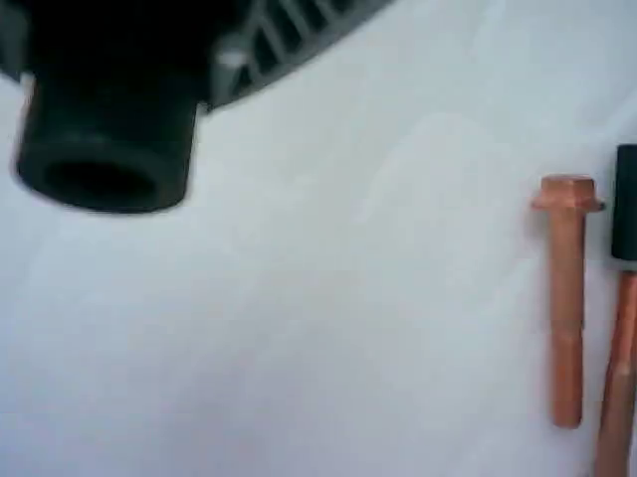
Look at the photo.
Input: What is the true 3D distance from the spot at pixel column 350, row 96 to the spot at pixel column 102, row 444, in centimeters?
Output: It comes to 26.4 centimeters.
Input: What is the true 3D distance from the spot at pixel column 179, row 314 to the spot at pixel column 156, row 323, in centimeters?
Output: It comes to 1.4 centimeters.
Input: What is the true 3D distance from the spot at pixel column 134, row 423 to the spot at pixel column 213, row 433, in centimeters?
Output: It comes to 4.6 centimeters.
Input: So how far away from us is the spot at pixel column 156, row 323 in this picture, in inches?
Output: Roughly 10.8 inches.
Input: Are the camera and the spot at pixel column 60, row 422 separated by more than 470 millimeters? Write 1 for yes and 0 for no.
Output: 0
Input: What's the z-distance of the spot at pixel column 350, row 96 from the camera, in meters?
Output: I'd estimate 0.300 meters.
